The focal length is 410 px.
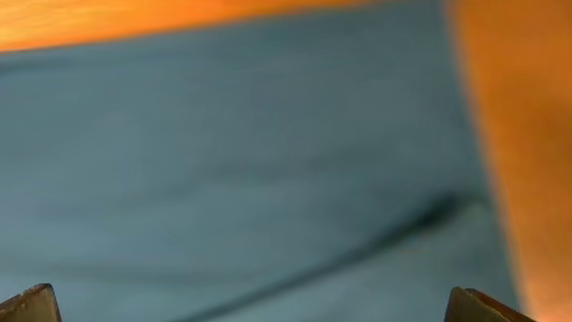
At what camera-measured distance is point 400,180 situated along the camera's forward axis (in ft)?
0.993

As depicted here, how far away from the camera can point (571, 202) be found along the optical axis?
1.081 feet

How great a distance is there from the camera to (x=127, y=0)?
0.282 m

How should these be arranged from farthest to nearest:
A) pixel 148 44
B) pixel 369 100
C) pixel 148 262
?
1. pixel 369 100
2. pixel 148 44
3. pixel 148 262

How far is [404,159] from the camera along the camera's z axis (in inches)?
12.05

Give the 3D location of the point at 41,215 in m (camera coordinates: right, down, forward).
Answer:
(-0.157, 0.035, 0.250)

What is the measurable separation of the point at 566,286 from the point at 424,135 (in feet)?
0.514

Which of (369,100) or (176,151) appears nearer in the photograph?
(176,151)

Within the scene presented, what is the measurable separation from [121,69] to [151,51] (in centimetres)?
2.4

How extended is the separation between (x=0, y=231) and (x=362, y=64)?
0.899ft

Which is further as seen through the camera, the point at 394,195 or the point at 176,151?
the point at 394,195

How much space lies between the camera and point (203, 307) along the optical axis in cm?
26.1

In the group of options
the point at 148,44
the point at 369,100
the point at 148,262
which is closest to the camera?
the point at 148,262

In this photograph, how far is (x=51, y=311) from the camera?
9.0 cm

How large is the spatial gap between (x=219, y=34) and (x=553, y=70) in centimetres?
27.6

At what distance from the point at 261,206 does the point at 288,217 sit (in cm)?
2.1

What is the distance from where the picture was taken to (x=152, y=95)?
276 mm

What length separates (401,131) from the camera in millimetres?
309

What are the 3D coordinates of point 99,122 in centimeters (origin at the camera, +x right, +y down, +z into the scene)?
(-12.6, -2.6, 26.6)

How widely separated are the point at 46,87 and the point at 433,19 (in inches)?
11.60

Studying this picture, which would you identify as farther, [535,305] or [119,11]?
[535,305]

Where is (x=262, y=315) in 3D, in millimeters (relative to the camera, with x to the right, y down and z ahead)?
(-16, 102, 267)

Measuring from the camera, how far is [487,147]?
32.2 centimetres
